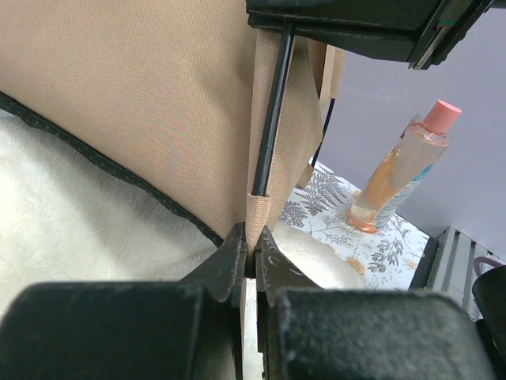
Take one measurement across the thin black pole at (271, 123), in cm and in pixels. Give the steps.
Physical size ≈ 8.2 cm
Endpoints: (258, 195), (290, 21)
Size in pixels = √((290 − 258)² + (195 − 21)²) = 177 px
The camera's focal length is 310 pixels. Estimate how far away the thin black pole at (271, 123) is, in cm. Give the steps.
Depth = focal length × physical size / size in pixels = 310 × 8.2 / 177 = 14.4 cm
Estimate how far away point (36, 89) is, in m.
0.192
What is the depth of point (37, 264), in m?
0.184
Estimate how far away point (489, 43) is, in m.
0.450
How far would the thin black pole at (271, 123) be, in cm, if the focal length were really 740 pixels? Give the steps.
Depth = focal length × physical size / size in pixels = 740 × 8.2 / 177 = 34.3 cm
